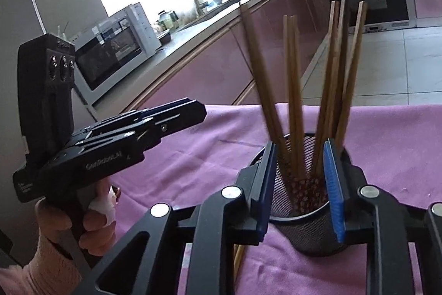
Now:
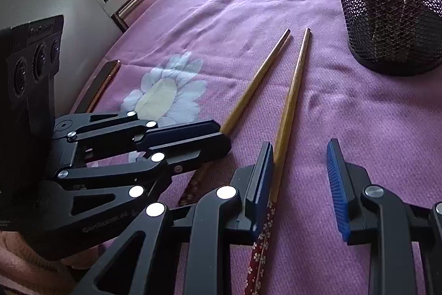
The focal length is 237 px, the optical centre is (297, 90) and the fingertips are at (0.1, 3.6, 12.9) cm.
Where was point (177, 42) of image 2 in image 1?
[167, 191]
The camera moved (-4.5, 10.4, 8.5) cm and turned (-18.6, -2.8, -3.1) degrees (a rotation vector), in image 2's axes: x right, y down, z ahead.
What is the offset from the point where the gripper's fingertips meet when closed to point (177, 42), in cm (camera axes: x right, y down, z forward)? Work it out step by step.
In image 1: (167, 191)
Lens distortion: too large to triangulate
Depth by eye ~ 27.4 cm
Right of the camera ~ -15.6 cm
Down from the camera ~ -6.1 cm
Offset = (right, down, depth) - fingertips = (-15.6, -6.1, 27.4) - (0.1, 3.6, 12.9) = (-15.7, -9.7, 14.5) cm
Is that point where the fingertips would close? no
